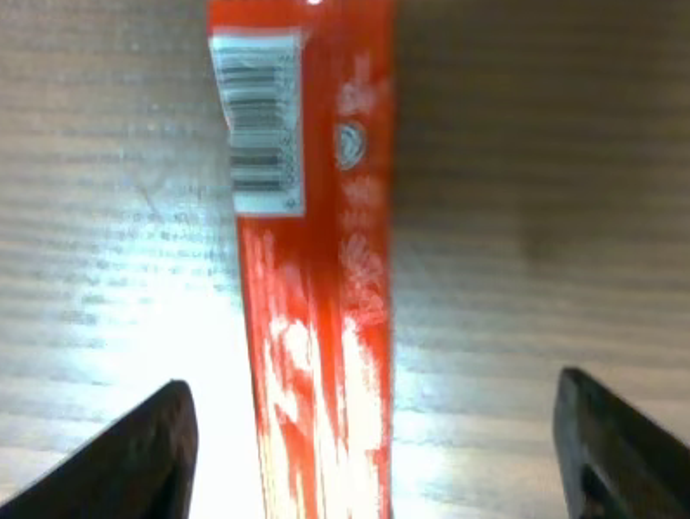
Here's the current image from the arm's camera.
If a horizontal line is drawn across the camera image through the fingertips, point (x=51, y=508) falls below it.
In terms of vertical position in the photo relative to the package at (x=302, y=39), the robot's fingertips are further down.
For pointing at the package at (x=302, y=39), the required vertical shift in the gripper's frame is up.
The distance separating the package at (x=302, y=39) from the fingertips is 0.064 metres.
